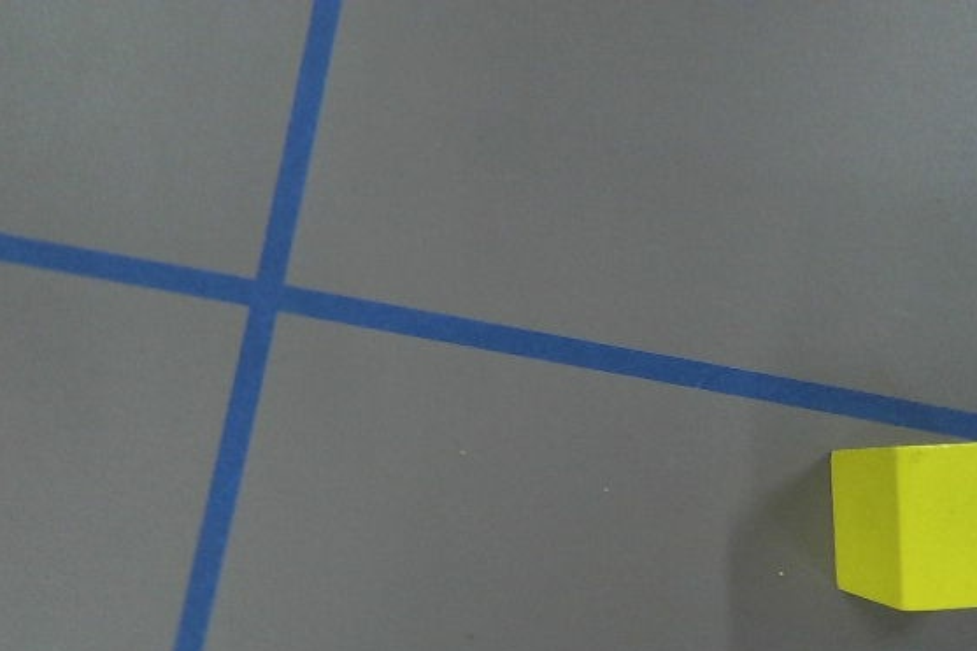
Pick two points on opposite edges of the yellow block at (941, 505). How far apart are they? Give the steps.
Physical span ≈ 5.0 cm
Opposite edges: (938, 446), (947, 607)
Span in pixels = √((947 - 938)² + (607 - 446)²) = 161 px
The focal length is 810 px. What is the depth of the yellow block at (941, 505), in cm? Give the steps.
Distance = focal length · physical span / span in pixels = 810 · 5.0 / 161 = 25.2 cm
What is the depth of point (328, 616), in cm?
29.0
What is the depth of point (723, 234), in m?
0.30
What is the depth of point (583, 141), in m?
0.30
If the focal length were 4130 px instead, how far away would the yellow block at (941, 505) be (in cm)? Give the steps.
Distance = focal length · physical span / span in pixels = 4130 · 5.0 / 161 = 128.3 cm
